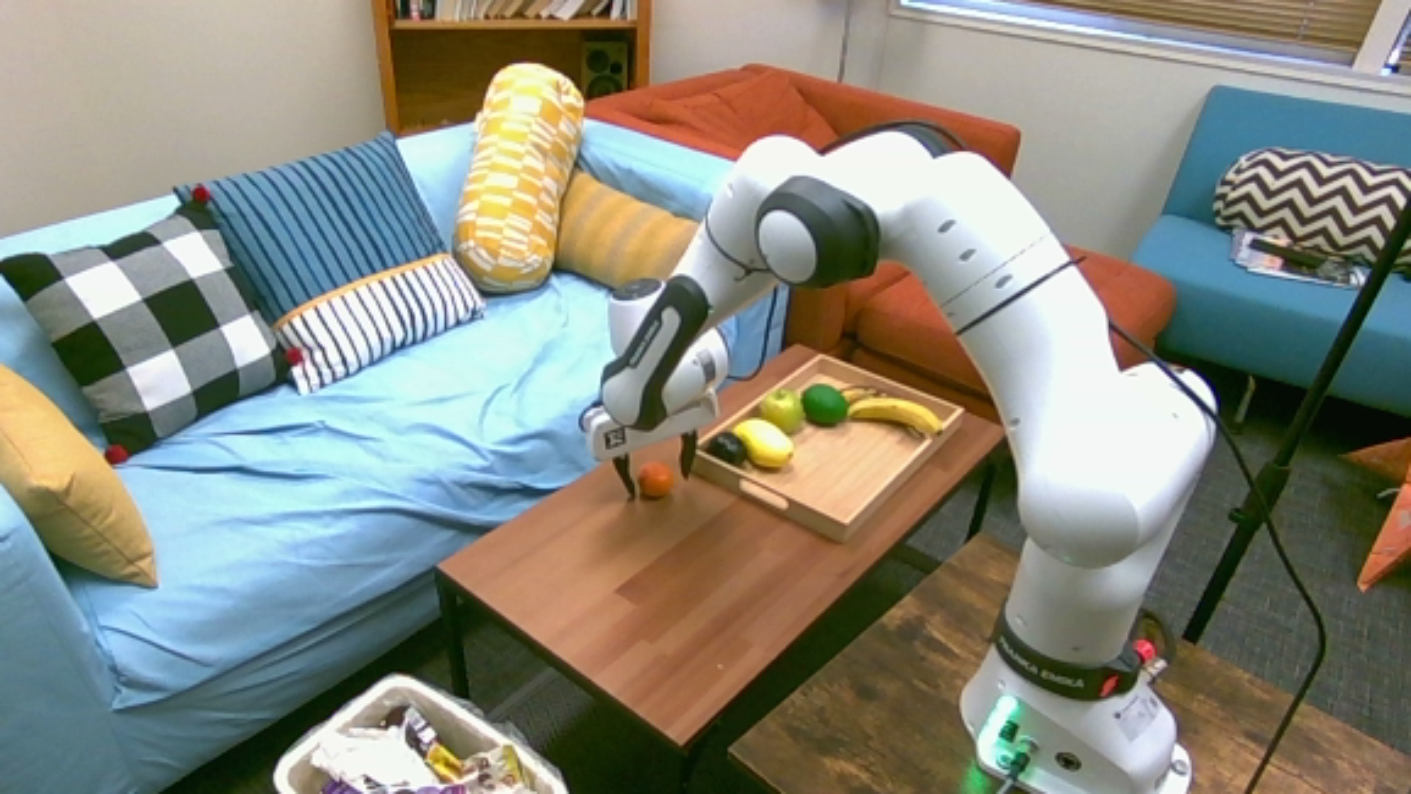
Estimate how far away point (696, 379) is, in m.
1.207
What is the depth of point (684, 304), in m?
1.059
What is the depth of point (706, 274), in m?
1.044
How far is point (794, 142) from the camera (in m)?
0.950
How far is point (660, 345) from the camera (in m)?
1.110
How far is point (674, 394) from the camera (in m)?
1.180
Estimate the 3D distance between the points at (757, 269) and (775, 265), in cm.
1.8
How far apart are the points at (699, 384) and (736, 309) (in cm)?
16.8
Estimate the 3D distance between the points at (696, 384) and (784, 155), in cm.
34.2
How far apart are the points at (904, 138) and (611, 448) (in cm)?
62.9
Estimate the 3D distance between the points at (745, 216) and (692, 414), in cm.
45.1
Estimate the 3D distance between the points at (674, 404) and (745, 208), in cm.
28.5
